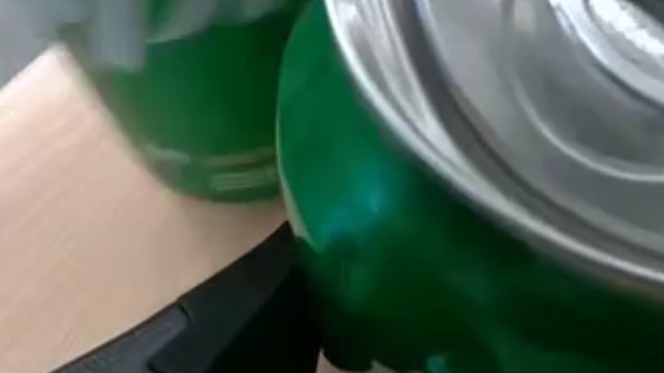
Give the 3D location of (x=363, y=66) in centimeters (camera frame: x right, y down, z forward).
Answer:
(0.3, -1.1, 6.2)

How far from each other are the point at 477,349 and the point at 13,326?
5.55 inches

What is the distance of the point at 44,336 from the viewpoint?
0.172 m

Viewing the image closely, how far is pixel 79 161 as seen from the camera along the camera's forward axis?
193mm

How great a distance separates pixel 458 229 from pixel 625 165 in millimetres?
16

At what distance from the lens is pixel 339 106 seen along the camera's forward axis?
0.225 ft

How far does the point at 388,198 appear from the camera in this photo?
0.064 m

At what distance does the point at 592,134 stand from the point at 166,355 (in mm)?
45

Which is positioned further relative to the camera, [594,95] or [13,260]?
[13,260]

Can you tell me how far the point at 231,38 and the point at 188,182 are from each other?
61 mm

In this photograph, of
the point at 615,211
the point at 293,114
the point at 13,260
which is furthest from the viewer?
the point at 13,260

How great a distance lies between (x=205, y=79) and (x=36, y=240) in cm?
8.3

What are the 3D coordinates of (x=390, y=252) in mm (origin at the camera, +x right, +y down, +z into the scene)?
(6, 6, 66)

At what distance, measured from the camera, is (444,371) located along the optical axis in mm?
69

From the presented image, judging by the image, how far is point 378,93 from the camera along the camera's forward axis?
6.0cm

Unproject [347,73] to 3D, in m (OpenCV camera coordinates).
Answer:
(0.002, -0.011, 0.062)

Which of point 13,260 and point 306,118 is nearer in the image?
point 306,118

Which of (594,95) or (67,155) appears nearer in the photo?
(594,95)

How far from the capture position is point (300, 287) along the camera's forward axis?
8.7cm

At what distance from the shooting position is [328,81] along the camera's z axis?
0.229 feet

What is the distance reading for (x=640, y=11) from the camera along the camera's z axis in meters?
0.061

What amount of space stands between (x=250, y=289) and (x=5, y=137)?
14.4cm

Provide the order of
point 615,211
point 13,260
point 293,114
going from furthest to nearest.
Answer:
point 13,260, point 293,114, point 615,211
